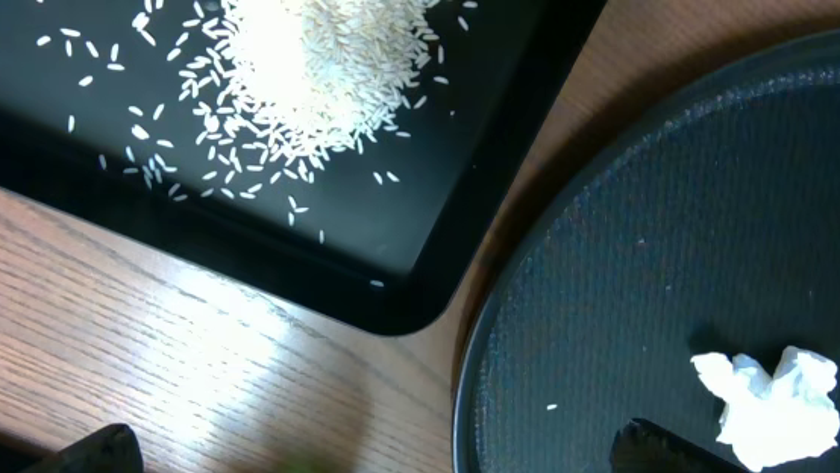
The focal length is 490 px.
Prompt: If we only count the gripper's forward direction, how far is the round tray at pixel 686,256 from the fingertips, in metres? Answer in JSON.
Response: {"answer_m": 0.152}

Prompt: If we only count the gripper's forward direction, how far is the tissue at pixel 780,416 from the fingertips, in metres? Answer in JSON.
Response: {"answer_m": 0.121}

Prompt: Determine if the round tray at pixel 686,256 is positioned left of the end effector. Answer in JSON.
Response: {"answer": false}

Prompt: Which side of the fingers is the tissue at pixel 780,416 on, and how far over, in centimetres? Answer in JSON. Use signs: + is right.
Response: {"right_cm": 20.5}

